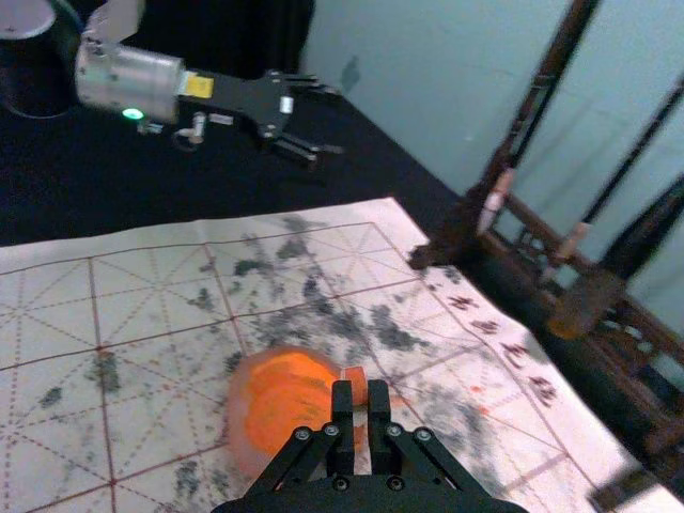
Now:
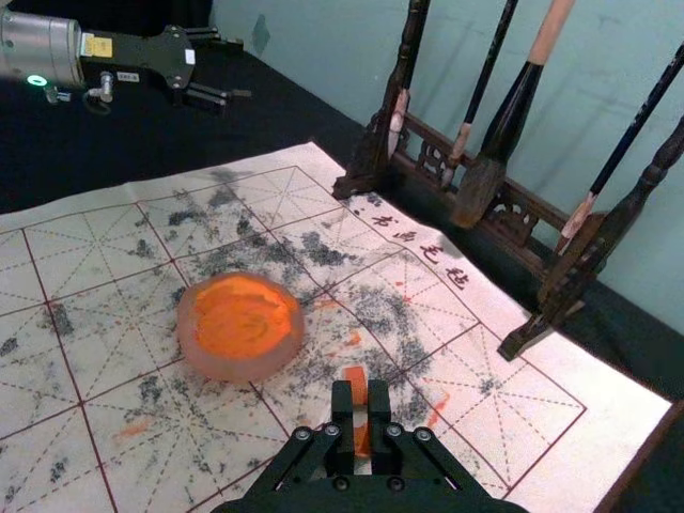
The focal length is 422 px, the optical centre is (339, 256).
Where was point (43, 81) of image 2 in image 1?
[138, 115]
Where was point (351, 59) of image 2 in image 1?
[444, 115]
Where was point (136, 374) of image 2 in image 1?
[175, 456]
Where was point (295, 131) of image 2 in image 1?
[375, 183]
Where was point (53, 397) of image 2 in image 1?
[85, 469]
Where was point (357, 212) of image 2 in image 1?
[433, 287]
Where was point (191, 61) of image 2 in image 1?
[287, 110]
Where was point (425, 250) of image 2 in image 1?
[507, 349]
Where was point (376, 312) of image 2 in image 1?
[447, 423]
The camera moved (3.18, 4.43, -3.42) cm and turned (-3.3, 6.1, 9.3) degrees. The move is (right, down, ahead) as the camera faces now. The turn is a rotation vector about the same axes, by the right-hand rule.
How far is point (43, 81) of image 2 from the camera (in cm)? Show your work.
Match in image 1: (138, 115)
Lens distortion: small
Corrected for the turn = (138, 115) rotated by (3.3, -6.1, -9.3) degrees = (51, 119)
Parallax in y = 119 - 81 = 38 px
Pixels from centre = 119 - 256 = -137 px
Depth = (focal length * move down - pixels from centre * move ahead) / parallax = (422 * 4.43 - (-137) * (-3.42)) / 38 = (1869.46 - 468.54) / 38 = 1400.92 / 38 = 36.9 cm
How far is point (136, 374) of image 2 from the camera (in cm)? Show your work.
Match in image 1: (175, 456)
Lens distortion: small
Corrected for the turn = (175, 456) rotated by (3.3, -6.1, -9.3) degrees = (160, 463)
Parallax in y = 463 - 374 = 89 px
Pixels from centre = 463 - 256 = 207 px
Depth = (focal length * move down - pixels from centre * move ahead) / parallax = (422 * 4.43 - 207 * (-3.42)) / 89 = (1869.46 - (-707.94)) / 89 = 2577.4 / 89 = 29.0 cm
